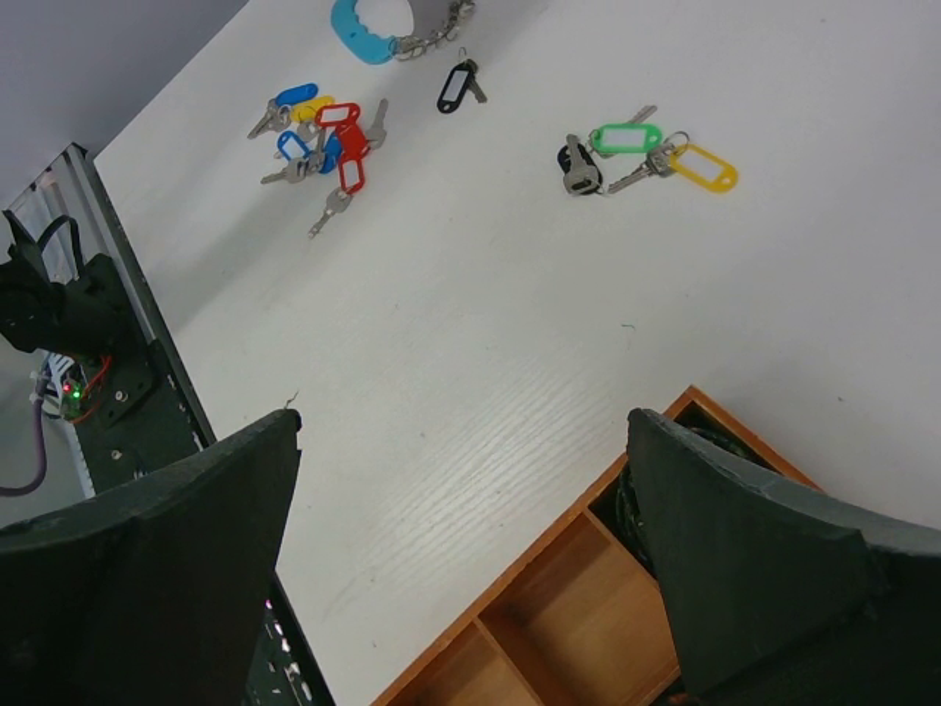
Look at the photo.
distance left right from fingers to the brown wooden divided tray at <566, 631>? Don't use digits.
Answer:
Fifty-eight millimetres to the right
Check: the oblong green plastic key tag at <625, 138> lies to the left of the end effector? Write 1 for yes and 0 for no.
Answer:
0
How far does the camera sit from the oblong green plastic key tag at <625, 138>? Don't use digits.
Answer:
Four hundred thirteen millimetres
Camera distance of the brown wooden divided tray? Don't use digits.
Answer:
Three hundred thirty millimetres
